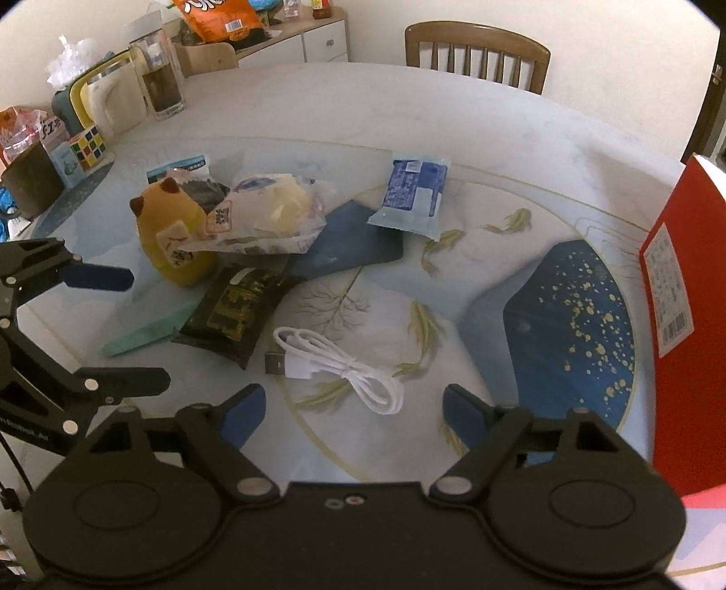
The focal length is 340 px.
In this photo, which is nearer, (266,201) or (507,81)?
(266,201)

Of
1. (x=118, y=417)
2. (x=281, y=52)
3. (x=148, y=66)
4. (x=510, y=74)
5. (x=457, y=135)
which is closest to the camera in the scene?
(x=118, y=417)

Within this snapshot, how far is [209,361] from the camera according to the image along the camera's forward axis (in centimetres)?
18.8

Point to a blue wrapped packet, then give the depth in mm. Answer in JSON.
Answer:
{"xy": [413, 195], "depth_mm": 235}

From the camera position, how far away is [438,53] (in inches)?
32.34

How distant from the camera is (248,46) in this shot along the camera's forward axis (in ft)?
1.920

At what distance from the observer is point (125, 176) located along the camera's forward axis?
339 mm

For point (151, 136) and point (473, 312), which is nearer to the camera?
point (473, 312)

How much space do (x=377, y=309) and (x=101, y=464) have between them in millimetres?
167

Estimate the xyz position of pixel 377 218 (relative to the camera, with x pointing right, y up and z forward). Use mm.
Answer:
(16, 64, 229)

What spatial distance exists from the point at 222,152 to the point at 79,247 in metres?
0.193

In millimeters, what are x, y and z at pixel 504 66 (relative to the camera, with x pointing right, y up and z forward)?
(479, 787, 796)

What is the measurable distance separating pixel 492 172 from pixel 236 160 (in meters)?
0.256

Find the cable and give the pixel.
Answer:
(345, 368)

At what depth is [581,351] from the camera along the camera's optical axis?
17.4cm

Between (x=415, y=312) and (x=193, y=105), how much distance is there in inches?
21.22

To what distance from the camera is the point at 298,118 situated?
0.360 metres

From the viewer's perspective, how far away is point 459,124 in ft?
1.085

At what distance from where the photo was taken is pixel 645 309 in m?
0.185
